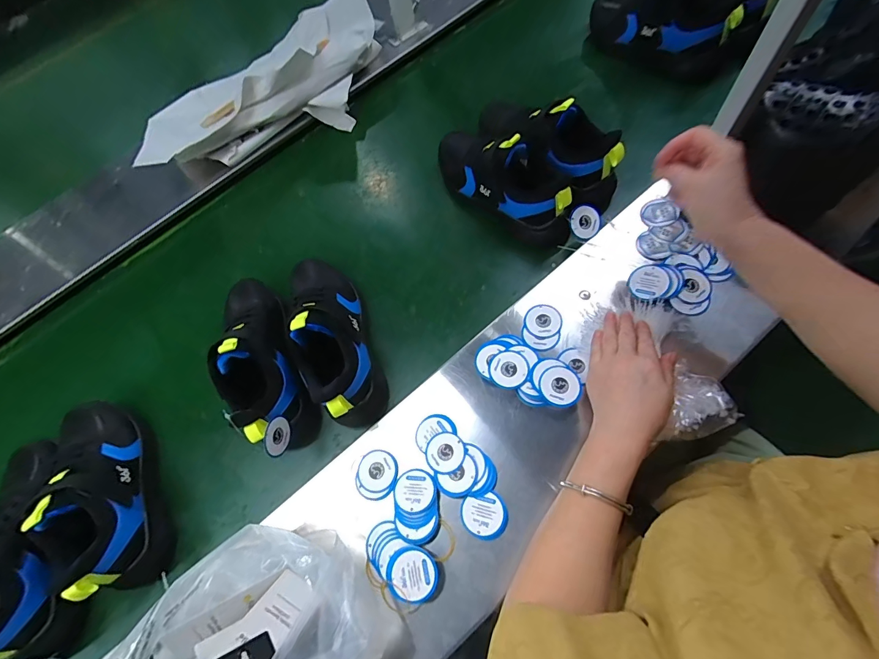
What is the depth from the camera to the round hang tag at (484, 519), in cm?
42.5
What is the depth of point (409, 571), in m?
0.401
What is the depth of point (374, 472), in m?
0.465
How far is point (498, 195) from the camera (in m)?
0.535
